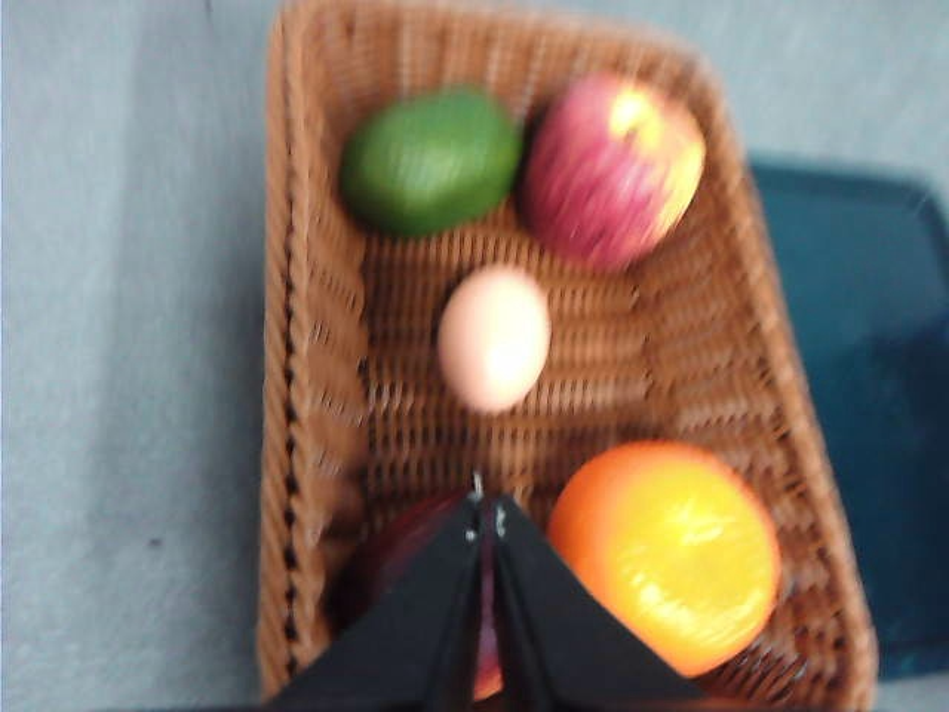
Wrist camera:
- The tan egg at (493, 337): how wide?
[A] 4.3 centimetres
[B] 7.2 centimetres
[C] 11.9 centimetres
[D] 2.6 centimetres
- [A] 4.3 centimetres
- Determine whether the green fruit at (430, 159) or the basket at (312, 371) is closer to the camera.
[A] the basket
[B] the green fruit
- [A] the basket
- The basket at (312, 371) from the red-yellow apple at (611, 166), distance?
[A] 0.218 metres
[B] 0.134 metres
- [B] 0.134 metres
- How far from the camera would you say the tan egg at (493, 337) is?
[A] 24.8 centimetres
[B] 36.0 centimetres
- [A] 24.8 centimetres
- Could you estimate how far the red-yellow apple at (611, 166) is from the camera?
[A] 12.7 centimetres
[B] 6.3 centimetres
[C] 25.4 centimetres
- [C] 25.4 centimetres
